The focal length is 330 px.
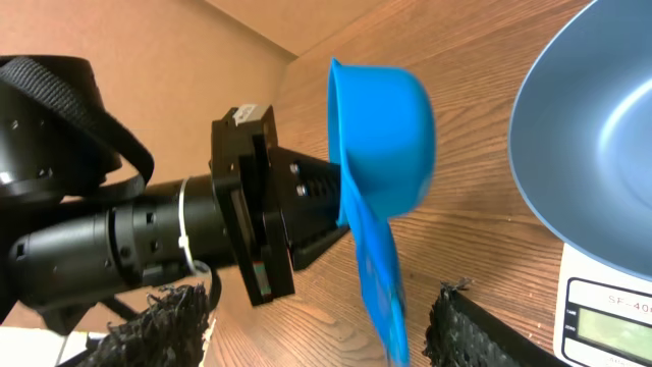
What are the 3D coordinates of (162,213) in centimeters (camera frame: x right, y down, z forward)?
(-8.1, 1.6, 16.5)

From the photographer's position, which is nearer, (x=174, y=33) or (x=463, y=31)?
(x=463, y=31)

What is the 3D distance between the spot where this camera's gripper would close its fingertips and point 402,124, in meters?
0.086

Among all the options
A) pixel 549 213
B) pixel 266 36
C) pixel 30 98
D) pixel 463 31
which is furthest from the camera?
pixel 266 36

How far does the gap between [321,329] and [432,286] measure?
0.648ft

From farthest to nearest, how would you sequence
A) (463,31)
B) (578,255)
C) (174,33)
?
(174,33) > (463,31) > (578,255)

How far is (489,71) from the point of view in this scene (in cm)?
35.9

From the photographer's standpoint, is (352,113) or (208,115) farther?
(208,115)

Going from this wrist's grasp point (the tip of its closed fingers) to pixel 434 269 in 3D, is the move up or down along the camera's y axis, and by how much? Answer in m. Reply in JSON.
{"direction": "down", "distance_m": 0.056}

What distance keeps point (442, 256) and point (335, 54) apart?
19.35 inches

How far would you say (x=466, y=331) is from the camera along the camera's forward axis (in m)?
0.076

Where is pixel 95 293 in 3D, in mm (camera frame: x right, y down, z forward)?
(-113, 55, 163)

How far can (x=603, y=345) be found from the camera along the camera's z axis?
0.208 metres

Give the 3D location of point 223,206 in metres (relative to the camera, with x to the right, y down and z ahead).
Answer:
(-0.045, 0.011, 0.149)

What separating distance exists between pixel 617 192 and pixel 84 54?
2.801 ft

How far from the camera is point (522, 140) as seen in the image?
0.209m

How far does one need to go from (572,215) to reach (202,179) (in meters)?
0.210

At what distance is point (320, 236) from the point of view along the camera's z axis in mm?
186

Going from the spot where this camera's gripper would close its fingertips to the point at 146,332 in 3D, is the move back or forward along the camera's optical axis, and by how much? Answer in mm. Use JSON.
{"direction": "back", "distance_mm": 31}

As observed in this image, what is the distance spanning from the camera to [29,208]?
0.156 m

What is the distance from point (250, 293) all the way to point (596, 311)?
22.2 centimetres

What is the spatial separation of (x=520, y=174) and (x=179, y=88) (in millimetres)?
748

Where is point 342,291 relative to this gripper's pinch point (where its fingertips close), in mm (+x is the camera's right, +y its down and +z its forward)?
(27, 114, 357)

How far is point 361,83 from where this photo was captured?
6.06 inches

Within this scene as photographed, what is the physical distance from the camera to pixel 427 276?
1.141ft

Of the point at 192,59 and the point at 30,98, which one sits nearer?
the point at 30,98

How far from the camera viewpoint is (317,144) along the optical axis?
2.086 ft
